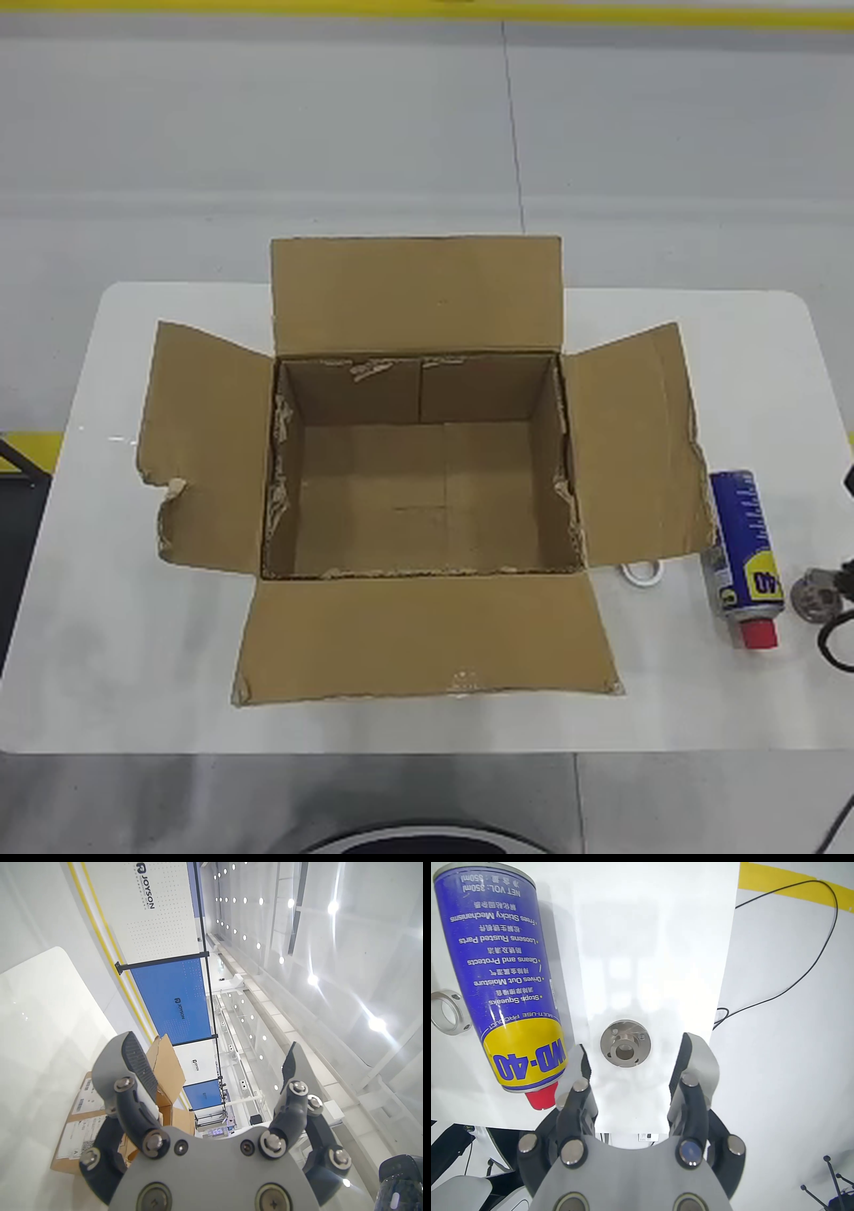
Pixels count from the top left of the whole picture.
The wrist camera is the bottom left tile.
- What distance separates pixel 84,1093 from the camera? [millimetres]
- The camera is 389 millimetres from pixel 84,1093.
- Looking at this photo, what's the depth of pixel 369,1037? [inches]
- Depth: 244.3 inches.
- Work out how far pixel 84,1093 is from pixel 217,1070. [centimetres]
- About 348.1 centimetres, straight-line.
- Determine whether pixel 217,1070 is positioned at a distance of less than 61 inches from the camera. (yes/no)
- no
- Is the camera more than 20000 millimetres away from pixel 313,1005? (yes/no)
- no
